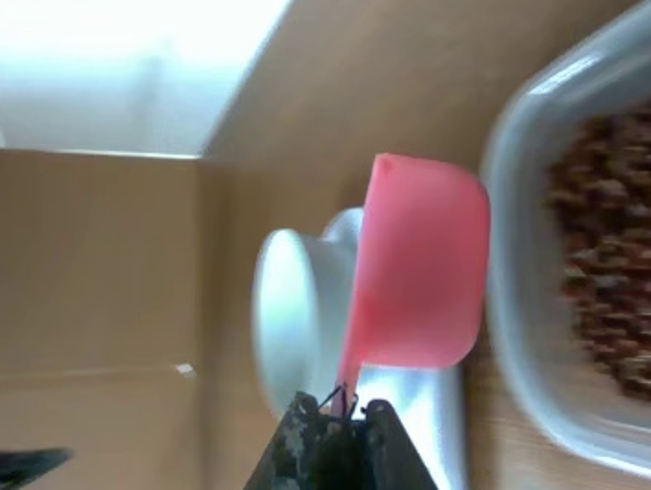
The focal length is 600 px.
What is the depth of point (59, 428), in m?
1.027
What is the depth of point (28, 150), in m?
1.103
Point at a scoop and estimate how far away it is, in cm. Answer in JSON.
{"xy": [422, 264], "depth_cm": 11.2}
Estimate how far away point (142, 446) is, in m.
1.071
